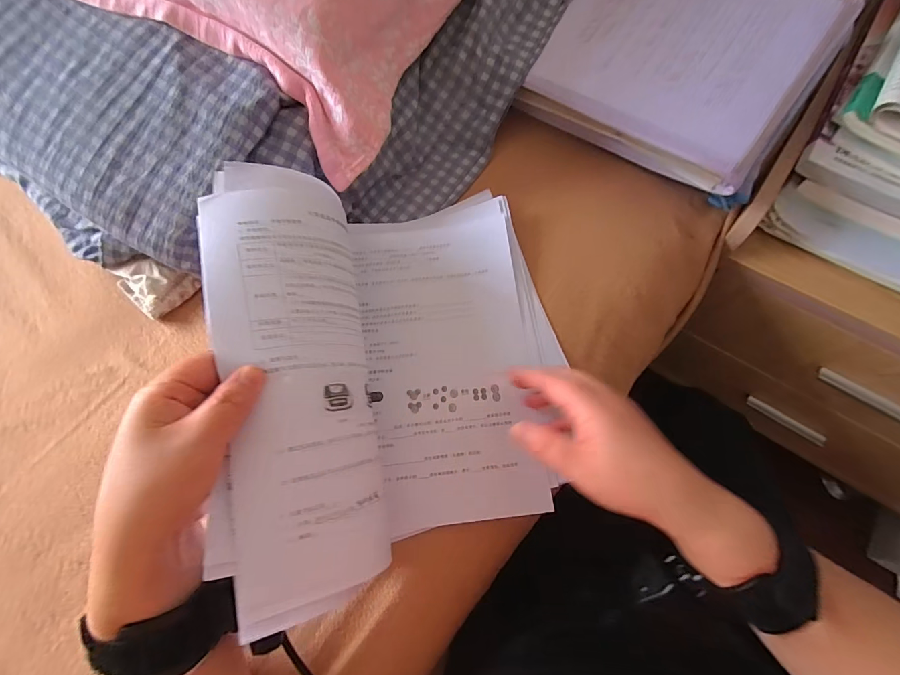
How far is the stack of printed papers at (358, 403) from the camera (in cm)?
30.4
